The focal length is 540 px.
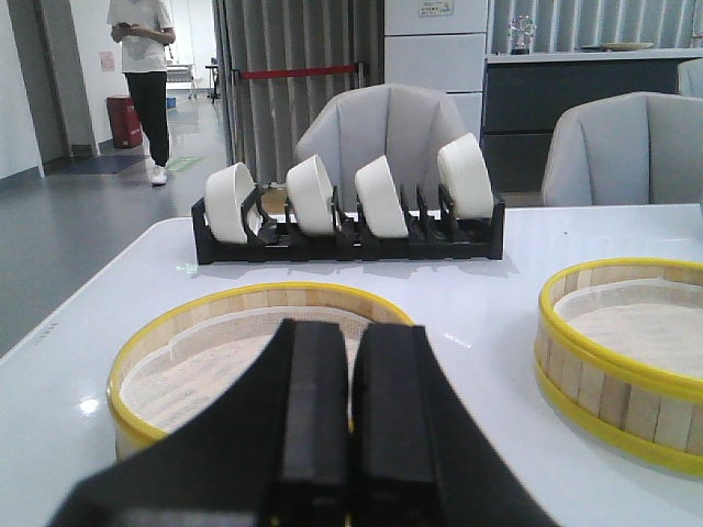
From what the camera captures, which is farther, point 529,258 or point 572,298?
point 529,258

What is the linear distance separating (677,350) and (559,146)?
68.1 cm

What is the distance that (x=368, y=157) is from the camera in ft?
5.151

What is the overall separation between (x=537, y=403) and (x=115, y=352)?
0.382 meters

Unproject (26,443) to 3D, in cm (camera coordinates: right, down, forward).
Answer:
(-23.8, 14.9, 39.7)

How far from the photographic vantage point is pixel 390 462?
0.240 feet

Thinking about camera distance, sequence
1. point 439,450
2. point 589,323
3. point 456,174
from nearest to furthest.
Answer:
point 439,450
point 589,323
point 456,174

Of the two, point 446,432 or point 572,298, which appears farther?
point 572,298

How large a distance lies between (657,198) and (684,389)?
2.759ft

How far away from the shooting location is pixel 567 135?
1.054 meters

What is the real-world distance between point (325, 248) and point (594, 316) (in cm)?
34.4

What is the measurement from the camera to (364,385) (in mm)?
93

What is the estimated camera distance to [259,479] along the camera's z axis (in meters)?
0.066

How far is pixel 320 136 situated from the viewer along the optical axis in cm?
151.7

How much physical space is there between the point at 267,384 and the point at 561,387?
37.2 centimetres

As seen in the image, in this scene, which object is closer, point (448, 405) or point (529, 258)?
point (448, 405)

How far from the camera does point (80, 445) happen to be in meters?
0.394

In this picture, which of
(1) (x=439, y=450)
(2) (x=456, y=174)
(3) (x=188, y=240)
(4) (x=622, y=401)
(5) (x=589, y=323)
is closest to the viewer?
(1) (x=439, y=450)

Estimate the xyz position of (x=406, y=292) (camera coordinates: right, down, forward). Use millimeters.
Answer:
(63, 62, 621)

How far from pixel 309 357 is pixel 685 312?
1.657ft

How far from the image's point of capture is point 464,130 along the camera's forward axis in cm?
145.1

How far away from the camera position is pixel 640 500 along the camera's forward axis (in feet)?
1.086

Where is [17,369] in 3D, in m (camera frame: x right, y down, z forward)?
(-0.304, 0.118, 0.492)
